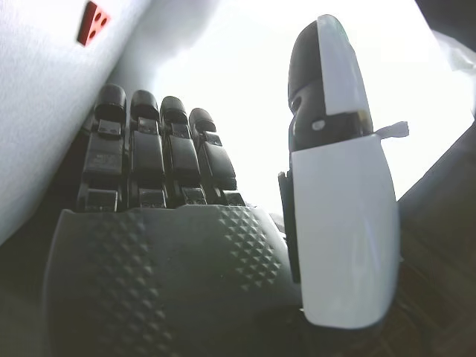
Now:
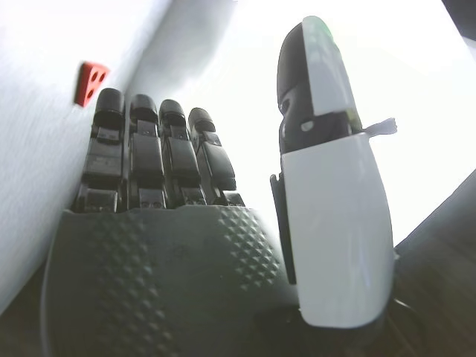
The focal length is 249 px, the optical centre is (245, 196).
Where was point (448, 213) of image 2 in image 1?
[419, 213]
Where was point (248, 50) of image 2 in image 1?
[238, 25]
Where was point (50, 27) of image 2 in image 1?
out of view
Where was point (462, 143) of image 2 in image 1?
[428, 130]
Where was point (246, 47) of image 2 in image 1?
[236, 22]
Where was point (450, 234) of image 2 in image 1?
[420, 232]
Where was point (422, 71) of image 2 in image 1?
[392, 58]
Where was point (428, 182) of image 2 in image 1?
[397, 166]
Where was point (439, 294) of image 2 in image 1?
[409, 289]
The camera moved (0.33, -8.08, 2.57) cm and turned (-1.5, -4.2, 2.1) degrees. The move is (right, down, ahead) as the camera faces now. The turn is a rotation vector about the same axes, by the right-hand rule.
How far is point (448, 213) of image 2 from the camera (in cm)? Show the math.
Same point in image 1: (419, 213)
Lens distortion: too large to triangulate
Depth by eye: about 150.0 cm
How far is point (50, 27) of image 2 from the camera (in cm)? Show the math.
Same point in image 1: out of view, so can't triangulate
Depth by eye: about 15.8 cm
